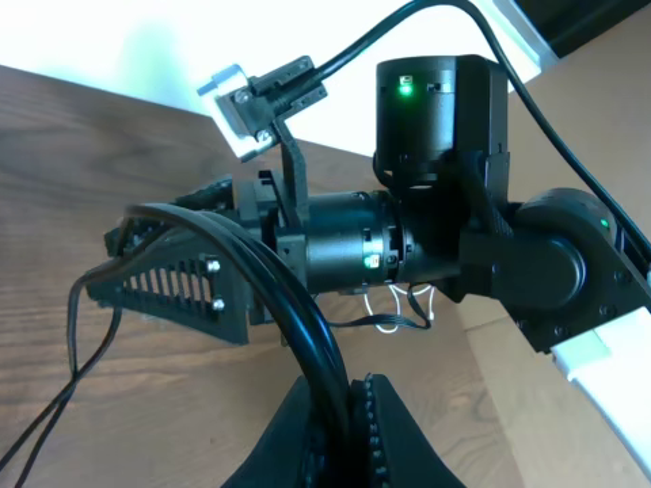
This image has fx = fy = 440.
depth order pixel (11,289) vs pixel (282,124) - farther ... Pixel (11,289).
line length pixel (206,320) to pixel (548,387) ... 0.82 m.
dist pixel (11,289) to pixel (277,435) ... 0.41 m.
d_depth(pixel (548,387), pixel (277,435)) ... 0.77 m.
